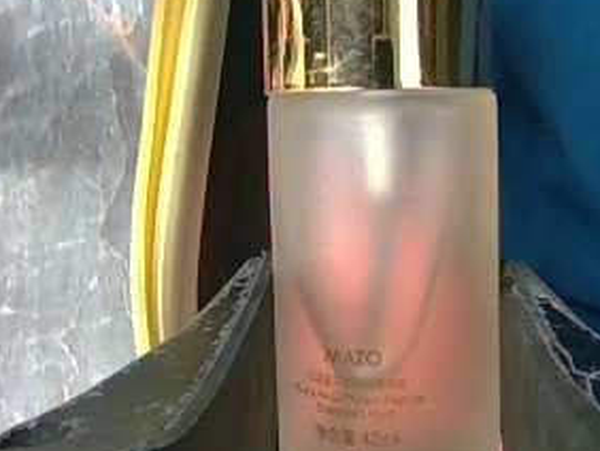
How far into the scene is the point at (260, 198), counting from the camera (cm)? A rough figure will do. 22 centimeters
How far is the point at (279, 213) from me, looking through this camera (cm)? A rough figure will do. 13 centimeters
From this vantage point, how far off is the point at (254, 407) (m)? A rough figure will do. 0.10 meters
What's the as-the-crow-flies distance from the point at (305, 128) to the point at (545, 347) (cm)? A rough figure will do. 5 centimeters
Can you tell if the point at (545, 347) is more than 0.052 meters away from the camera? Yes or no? yes
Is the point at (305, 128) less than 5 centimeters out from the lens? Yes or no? no
